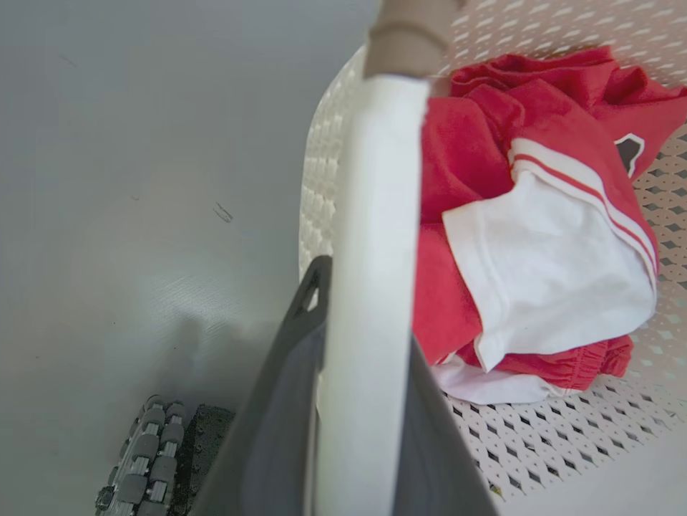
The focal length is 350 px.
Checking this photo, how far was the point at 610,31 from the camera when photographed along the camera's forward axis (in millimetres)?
175

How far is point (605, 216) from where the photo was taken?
0.156 meters

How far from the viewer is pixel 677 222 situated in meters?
0.223

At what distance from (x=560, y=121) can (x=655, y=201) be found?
0.135m

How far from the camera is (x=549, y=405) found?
0.194 m

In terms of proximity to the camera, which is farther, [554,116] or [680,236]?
[680,236]

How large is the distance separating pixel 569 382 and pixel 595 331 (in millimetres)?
33

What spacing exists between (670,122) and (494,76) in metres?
0.103

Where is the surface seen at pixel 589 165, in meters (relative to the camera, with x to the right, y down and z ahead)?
(0.110, -0.042, 0.156)

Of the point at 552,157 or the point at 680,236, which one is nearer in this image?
the point at 552,157

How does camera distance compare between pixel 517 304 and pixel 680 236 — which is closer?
pixel 517 304

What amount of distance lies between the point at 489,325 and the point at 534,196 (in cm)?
5.9

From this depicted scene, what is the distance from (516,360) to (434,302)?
0.078m

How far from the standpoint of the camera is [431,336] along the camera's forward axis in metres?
0.155

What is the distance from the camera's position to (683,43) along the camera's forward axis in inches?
6.72

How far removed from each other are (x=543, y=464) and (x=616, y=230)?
11.6 centimetres

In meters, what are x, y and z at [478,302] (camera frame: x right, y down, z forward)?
(0.058, 0.019, 0.153)

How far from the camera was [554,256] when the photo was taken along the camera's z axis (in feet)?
0.517

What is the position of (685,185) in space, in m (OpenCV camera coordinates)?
(0.214, -0.045, 0.215)

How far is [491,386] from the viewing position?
0.192 meters

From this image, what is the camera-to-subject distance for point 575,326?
0.573ft
